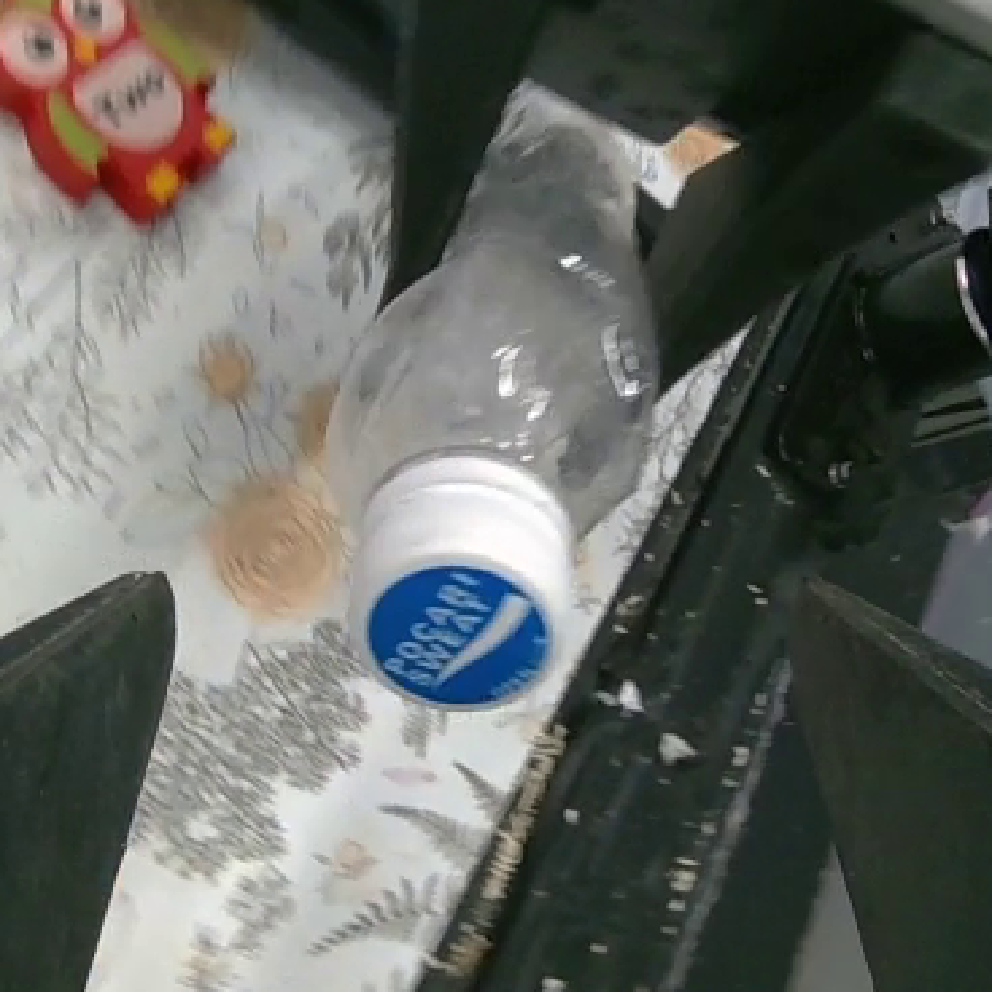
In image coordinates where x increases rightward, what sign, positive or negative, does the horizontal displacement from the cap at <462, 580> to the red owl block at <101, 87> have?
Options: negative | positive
negative
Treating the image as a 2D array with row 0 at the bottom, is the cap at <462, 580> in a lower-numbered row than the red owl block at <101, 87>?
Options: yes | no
yes
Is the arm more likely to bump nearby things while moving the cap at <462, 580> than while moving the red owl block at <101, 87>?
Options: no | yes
no
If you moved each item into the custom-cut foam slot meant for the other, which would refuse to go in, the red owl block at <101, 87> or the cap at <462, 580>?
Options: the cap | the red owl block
the red owl block
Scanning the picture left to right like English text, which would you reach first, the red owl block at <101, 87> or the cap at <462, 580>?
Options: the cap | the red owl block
the red owl block
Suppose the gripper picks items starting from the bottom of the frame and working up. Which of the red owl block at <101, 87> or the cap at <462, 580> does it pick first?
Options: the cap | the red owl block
the cap
